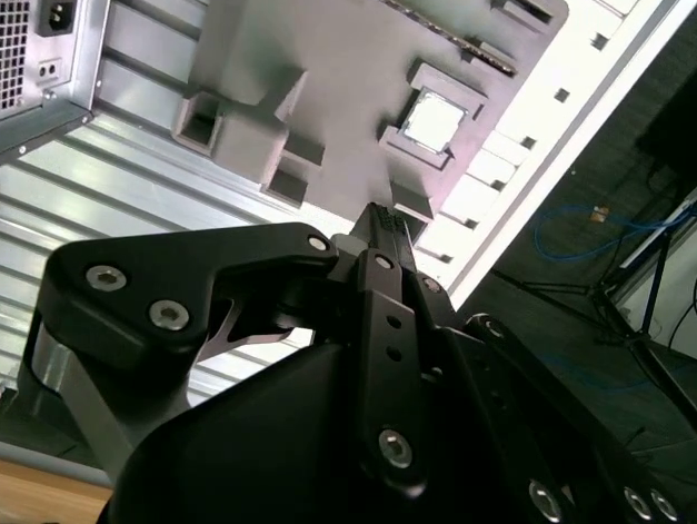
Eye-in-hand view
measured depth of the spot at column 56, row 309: 70 mm.
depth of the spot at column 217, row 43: 306 mm.
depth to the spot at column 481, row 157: 352 mm.
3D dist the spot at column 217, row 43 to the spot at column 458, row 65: 170 mm.
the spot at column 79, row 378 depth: 72 mm.
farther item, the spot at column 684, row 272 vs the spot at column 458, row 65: The spot at column 684, row 272.
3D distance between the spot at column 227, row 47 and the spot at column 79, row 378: 293 mm.
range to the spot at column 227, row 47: 307 mm.
